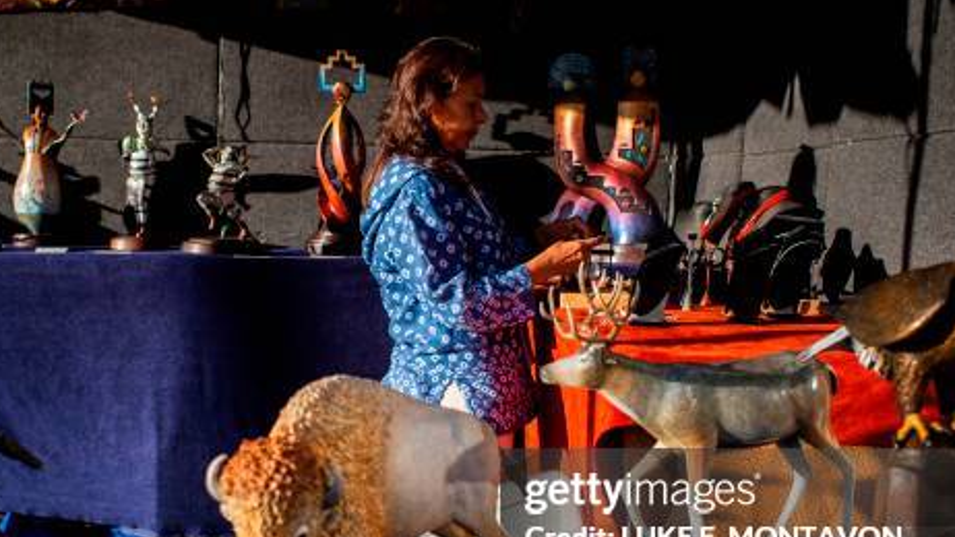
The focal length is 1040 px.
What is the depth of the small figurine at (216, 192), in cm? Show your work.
Edge pixels: (221, 144), (221, 252)
Real size: about 34.4 cm
Size in pixels = 252 - 144 = 108 px
Depth = focal length * real size / size in pixels = 1040 * 34.4 / 108 = 331.3 cm
